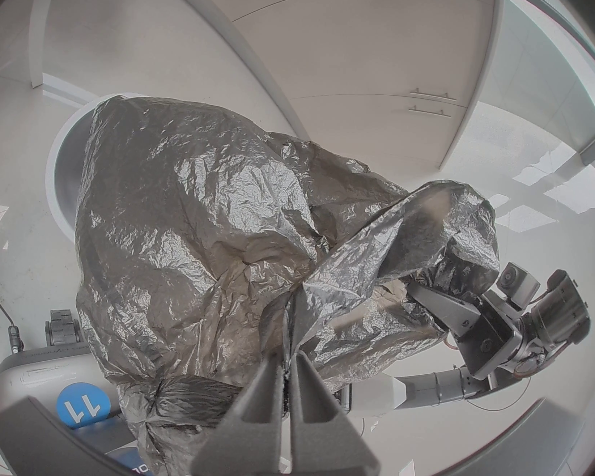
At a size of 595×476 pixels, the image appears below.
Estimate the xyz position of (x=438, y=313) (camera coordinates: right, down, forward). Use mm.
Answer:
(116, 58, 125)

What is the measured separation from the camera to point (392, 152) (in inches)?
32.83

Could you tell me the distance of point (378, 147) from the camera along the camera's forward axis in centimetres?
83.8

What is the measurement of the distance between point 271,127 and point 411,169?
2.320 feet

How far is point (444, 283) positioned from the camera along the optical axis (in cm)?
13.2

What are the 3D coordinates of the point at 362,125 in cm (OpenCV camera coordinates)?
(28.3, -48.4, 72.8)

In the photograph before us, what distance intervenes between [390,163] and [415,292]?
0.945m

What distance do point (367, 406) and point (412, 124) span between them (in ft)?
2.898

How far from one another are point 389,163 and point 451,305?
953mm

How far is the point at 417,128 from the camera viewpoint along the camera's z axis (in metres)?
0.620

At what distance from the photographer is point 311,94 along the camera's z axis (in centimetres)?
63.2

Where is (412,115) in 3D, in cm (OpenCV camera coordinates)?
(42.6, -45.5, 57.0)

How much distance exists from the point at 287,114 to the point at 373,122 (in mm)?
426

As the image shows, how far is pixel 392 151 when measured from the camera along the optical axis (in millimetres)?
827

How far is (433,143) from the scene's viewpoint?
2.153 feet

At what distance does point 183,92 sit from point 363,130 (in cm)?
70.4

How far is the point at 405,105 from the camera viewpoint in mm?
539

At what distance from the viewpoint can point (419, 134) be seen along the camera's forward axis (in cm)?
64.6
